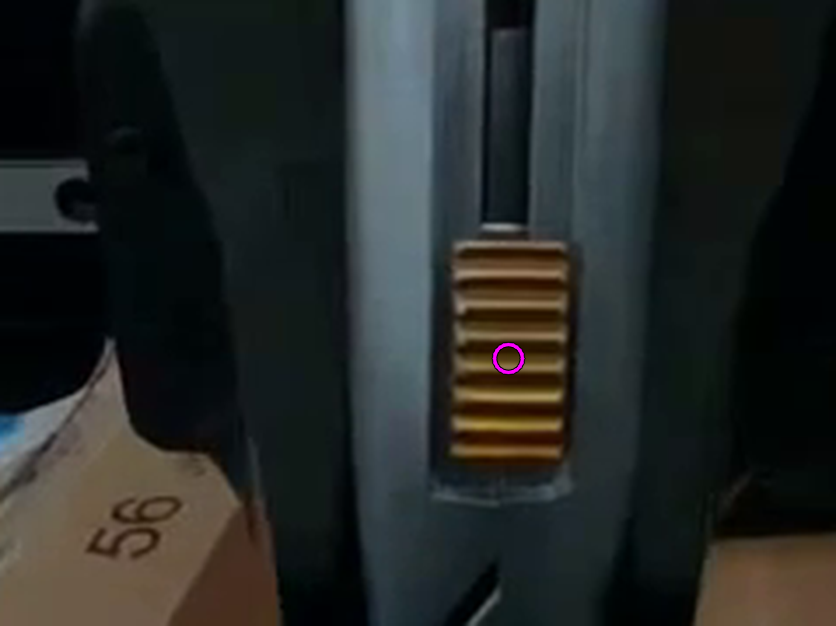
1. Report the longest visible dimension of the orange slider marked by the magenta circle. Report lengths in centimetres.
1.5 cm
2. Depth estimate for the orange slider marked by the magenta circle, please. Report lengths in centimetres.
7.2 cm
